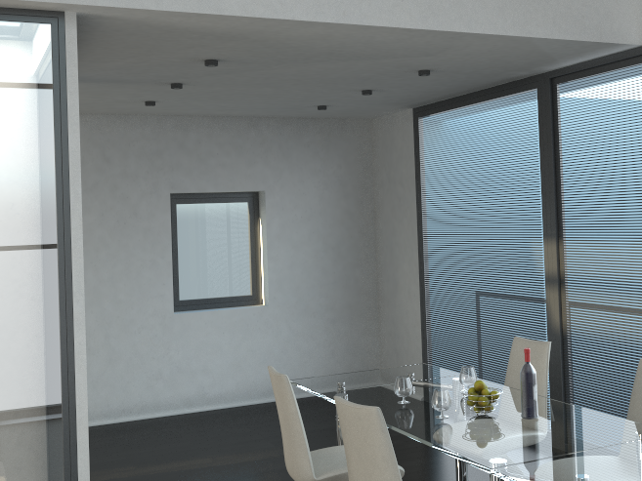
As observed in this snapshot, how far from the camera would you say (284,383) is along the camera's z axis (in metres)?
4.26

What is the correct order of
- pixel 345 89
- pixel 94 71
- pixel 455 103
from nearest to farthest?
pixel 94 71
pixel 345 89
pixel 455 103

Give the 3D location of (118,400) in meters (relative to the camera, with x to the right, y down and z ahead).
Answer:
(-1.76, 1.40, 7.83)

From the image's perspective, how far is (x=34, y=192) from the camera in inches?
156

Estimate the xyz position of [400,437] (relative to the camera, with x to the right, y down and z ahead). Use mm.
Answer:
(615, 1521, 6748)

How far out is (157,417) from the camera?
7.93m

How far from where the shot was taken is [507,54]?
530 cm

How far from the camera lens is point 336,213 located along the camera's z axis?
8596 millimetres

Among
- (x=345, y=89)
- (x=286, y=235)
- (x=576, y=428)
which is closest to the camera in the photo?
(x=576, y=428)

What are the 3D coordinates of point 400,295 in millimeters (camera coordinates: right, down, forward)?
(760, 523, 8301)

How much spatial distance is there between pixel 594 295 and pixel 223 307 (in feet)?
12.6

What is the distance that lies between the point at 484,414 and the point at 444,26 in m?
2.03

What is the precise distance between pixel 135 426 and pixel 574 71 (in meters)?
4.67

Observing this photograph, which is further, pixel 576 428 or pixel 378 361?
pixel 378 361

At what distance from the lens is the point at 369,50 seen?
5075 millimetres

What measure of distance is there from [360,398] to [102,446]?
10.1 ft

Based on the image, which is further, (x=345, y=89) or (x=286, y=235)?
(x=286, y=235)

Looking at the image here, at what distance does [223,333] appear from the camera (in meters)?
8.17

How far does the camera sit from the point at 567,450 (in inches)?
137

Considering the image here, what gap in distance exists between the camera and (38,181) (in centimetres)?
398

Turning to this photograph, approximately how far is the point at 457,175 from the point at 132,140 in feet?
9.56

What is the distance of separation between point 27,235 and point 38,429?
2.83ft
